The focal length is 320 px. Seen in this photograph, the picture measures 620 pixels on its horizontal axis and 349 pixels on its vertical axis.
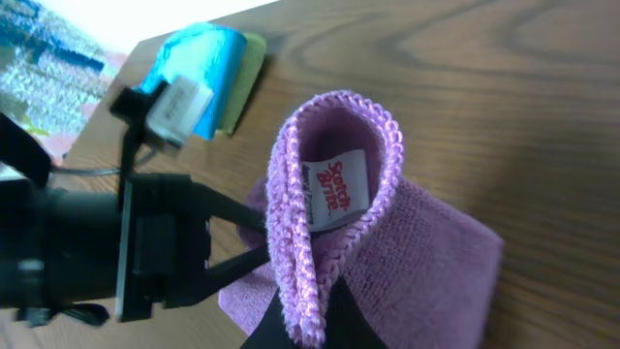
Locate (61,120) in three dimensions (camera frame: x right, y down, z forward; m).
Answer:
(-0.682, -0.146, 0.864)

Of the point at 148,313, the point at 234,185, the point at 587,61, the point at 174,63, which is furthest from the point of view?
the point at 174,63

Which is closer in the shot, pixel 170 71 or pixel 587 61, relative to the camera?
pixel 587 61

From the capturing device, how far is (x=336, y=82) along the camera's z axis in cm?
28.8

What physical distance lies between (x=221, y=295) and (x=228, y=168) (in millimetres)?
140

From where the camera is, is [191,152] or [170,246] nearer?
[170,246]

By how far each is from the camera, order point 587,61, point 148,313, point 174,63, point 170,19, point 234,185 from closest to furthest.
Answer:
point 148,313 → point 587,61 → point 234,185 → point 174,63 → point 170,19

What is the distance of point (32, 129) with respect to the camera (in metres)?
0.832

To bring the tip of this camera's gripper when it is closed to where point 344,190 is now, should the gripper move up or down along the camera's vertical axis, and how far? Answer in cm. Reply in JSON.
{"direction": "up", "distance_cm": 2.9}

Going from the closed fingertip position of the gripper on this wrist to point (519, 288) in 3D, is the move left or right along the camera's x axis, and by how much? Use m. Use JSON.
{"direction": "right", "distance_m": 0.103}

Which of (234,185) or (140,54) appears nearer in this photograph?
(234,185)

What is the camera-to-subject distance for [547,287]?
145mm

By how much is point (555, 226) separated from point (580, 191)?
2.1 centimetres

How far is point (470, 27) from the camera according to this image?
9.05 inches

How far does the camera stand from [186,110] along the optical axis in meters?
0.177

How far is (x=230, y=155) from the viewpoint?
336 millimetres

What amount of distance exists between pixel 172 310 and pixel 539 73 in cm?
33.5

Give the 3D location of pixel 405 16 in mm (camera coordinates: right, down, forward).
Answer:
(86, -137, 273)

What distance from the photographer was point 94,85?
906 millimetres

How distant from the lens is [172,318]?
11.03 inches

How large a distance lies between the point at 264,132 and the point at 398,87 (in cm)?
13.8

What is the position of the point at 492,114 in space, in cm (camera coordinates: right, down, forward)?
(11.5, -3.6, 19.3)

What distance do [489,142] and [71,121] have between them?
3.421 feet

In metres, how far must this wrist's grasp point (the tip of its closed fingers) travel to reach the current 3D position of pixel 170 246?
0.079

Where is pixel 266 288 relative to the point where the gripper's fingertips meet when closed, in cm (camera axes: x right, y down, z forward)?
(-2.6, 4.1, 11.1)

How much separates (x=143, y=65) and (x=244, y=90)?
0.431m

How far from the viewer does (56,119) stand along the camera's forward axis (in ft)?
2.813
